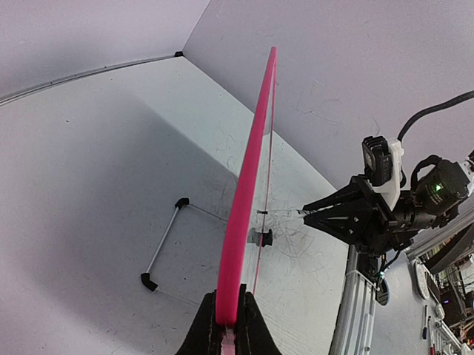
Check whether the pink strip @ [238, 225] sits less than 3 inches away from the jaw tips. yes
